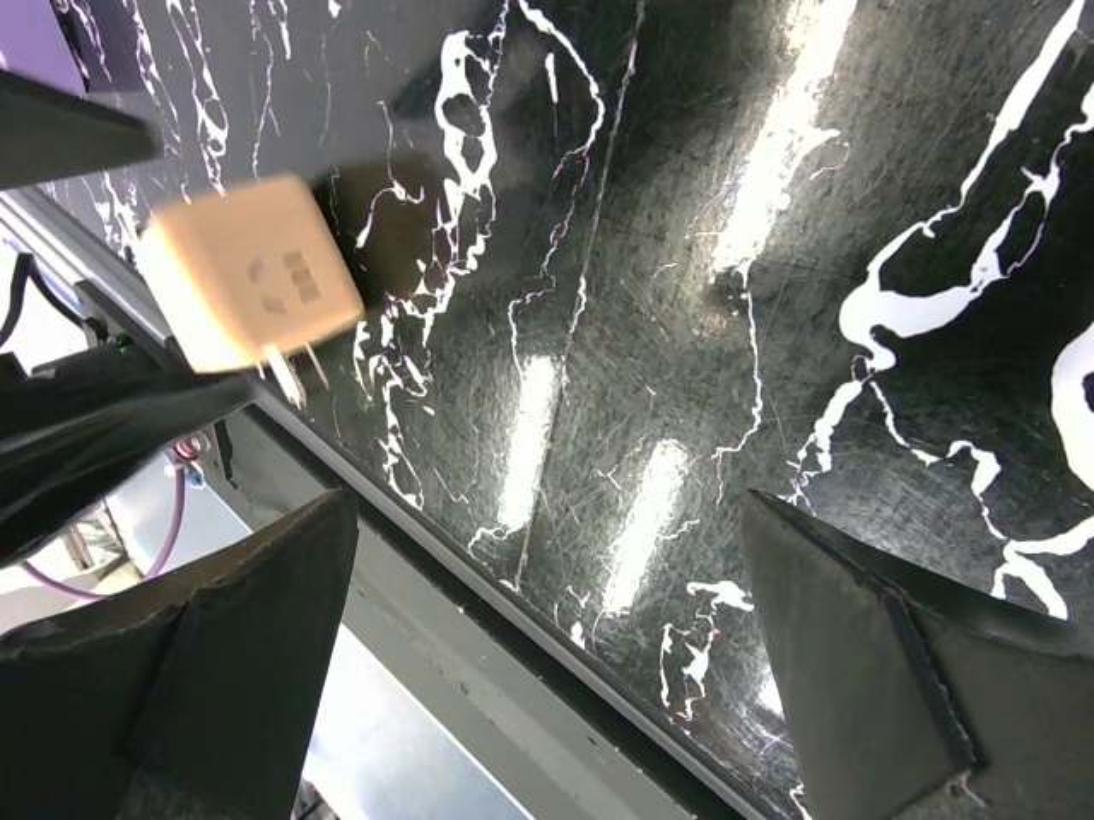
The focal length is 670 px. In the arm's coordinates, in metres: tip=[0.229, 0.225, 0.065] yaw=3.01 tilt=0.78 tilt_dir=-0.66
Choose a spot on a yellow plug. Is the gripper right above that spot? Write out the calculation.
Yellow plug: at (245, 272)
Where the gripper would land: (681, 409)
Error right in the picture ≈ -0.149 m
Error up in the picture ≈ 0.022 m
Picture right, in the arm's axes = (cos(yaw), sin(yaw)) = (cos(3.01), sin(3.01)) = (-0.991, 0.131)
Picture up, in the arm's axes = (-sin(yaw), cos(yaw)) = (-0.131, -0.991)
Move = error right × picture right + error up × picture up = -0.149 × (-0.991, 0.131) + 0.022 × (-0.131, -0.991) = (0.145, -0.041) m
New position = tip + move = (0.229, 0.225) + (0.145, -0.041) = (0.374, 0.184) m
Distance to move = √(0.145² + (-0.041)²) = 0.151 m
Lined up (within 0.02 m)? 0.151 ≥ 0.02, so no
